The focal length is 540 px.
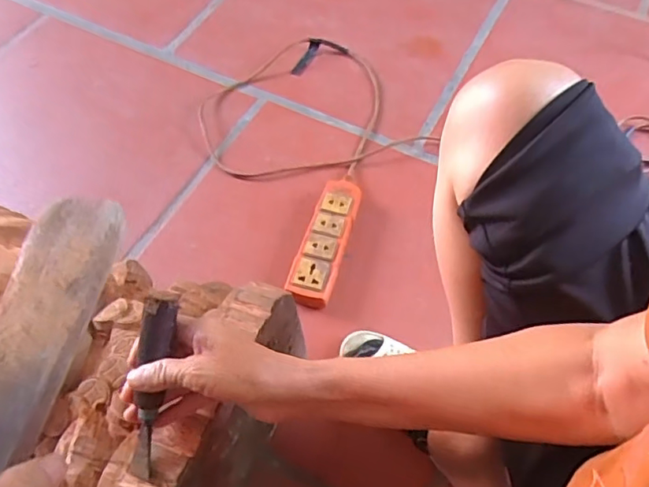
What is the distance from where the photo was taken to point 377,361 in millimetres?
392

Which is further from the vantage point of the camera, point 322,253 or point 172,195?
point 172,195

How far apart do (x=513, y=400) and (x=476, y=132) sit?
7.44 inches

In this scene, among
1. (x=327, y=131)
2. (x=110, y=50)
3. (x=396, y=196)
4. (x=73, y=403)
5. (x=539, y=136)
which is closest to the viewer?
(x=539, y=136)

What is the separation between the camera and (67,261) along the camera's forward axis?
1.089ft

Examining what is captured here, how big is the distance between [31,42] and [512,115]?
1001 millimetres

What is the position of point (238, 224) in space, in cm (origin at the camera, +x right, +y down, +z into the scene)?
(-13.2, -2.8, 82.5)

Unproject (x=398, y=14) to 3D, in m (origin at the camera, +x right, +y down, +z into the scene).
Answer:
(0.150, -0.467, 1.099)

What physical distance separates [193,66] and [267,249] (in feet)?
1.409

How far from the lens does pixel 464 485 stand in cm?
57.9

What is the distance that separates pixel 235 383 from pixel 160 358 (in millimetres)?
71

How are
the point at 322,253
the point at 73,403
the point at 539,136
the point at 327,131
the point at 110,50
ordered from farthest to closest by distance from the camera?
the point at 110,50
the point at 327,131
the point at 322,253
the point at 73,403
the point at 539,136

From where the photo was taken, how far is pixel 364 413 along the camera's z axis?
39.0 cm

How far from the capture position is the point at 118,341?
507mm

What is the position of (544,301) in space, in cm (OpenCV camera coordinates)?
(15.7, 4.1, 38.4)

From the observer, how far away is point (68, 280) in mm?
328

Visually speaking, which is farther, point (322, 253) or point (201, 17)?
point (201, 17)

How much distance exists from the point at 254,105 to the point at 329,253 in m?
0.351

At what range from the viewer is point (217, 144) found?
0.916m

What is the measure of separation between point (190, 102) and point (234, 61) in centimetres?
13.0

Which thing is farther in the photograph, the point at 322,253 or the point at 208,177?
the point at 208,177

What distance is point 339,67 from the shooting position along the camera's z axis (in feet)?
3.267

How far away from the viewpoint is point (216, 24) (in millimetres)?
1060
